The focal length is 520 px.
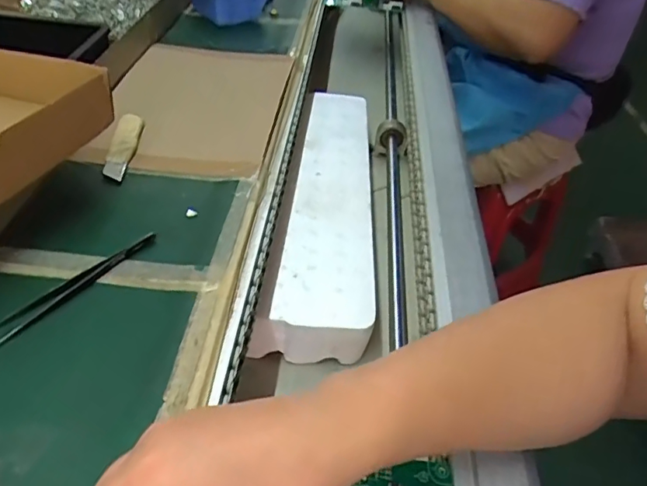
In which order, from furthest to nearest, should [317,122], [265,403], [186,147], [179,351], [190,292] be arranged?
[317,122] > [186,147] > [190,292] > [179,351] > [265,403]

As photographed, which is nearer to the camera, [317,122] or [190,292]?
[190,292]

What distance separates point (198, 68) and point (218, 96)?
3.11 inches

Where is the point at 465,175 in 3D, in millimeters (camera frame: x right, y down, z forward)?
(137, -65, 503)

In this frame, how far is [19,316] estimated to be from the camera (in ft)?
1.15

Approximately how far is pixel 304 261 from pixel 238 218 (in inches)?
3.38

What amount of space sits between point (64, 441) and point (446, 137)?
17.04 inches

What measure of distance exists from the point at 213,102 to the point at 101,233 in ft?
0.73

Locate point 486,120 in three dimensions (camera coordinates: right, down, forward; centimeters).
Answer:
(27.7, -20.7, 88.6)

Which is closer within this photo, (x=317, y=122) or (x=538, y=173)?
(x=317, y=122)

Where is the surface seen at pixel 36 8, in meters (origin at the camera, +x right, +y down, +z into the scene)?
(-0.512, -0.417, 0.928)

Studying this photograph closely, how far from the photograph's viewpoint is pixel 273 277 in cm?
46.3

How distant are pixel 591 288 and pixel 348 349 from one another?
207 mm

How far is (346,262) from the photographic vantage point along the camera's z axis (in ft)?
1.62

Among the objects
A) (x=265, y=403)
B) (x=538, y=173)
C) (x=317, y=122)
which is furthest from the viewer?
(x=538, y=173)

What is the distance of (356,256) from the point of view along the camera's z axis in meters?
0.50

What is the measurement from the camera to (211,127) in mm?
563

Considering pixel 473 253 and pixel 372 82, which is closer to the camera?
pixel 473 253

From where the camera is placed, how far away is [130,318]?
353 millimetres

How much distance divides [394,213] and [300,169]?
0.404 ft

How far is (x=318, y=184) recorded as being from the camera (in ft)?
1.95

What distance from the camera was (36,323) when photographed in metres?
0.34

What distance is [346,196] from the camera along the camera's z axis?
1.901 ft
